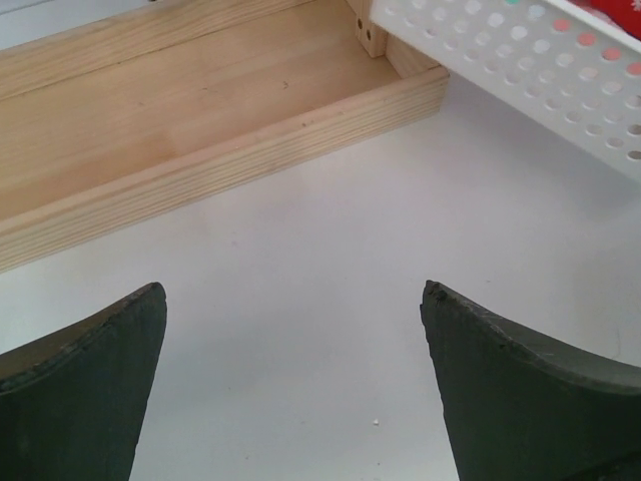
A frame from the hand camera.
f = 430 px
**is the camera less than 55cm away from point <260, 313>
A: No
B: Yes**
B

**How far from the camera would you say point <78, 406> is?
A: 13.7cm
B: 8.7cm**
B

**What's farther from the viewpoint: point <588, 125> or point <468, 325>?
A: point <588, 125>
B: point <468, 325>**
A

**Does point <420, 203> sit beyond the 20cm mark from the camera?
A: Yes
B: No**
A

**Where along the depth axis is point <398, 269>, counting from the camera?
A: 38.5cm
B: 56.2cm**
A

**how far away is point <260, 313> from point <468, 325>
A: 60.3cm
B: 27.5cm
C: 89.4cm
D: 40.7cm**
B

